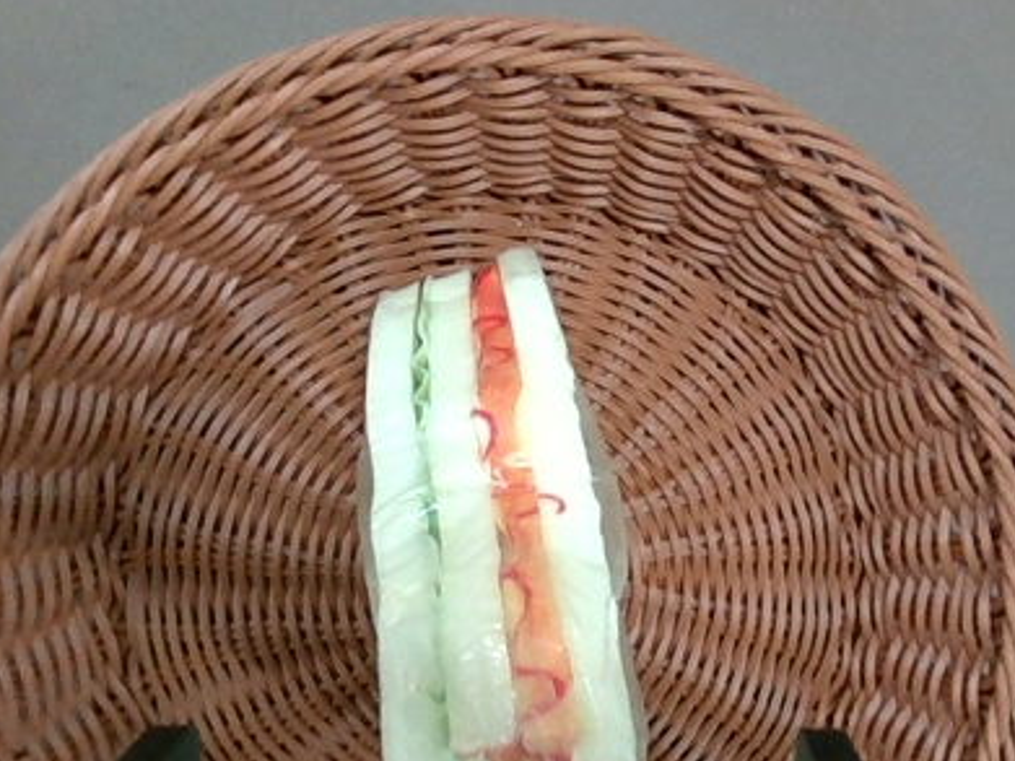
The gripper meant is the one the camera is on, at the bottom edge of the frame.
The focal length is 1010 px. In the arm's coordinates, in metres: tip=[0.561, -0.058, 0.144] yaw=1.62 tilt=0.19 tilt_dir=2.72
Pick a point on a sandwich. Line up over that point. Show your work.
Sandwich: at (499, 570)
Spot straight below the gripper: (504, 715)
Offset right in the picture ≈ -0.001 m
Offset up in the picture ≈ 0.023 m
Picture right, in the arm's axes = (cos(yaw), sin(yaw)) = (cos(1.62), sin(1.62)) = (-0.049, 0.999)
Picture up, in the arm's axes = (-sin(yaw), cos(yaw)) = (-0.999, -0.049)
Move = offset right × picture right + offset up × picture up = -0.001 × (-0.049, 0.999) + 0.023 × (-0.999, -0.049) = (-0.023, -0.002) m
Target = tip + move = (0.561, -0.058) + (-0.023, -0.002) = (0.538, -0.060) m
Length of the move = √((-0.023)² + (-0.002)²) = 0.023 m
Lined up before moving (within 0.02 m)? 0.023 ≥ 0.02, so no
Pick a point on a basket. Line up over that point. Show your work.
Basket: at (84, 463)
Spot straight below the gripper: (504, 715)
Offset right in the picture ≈ -0.113 m
Offset up in the picture ≈ 0.043 m
Picture right, in the arm's axes = (cos(yaw), sin(yaw)) = (cos(1.62), sin(1.62)) = (-0.049, 0.999)
Picture up, in the arm's axes = (-sin(yaw), cos(yaw)) = (-0.999, -0.049)
Move = offset right × picture right + offset up × picture up = -0.113 × (-0.049, 0.999) + 0.043 × (-0.999, -0.049) = (-0.037, -0.115) m
Target = tip + move = (0.561, -0.058) + (-0.037, -0.115) = (0.524, -0.173) m
Length of the move = √((-0.037)² + (-0.115)²) = 0.121 m
Lined up before moving (within 0.02 m)? 0.121 ≥ 0.02, so no
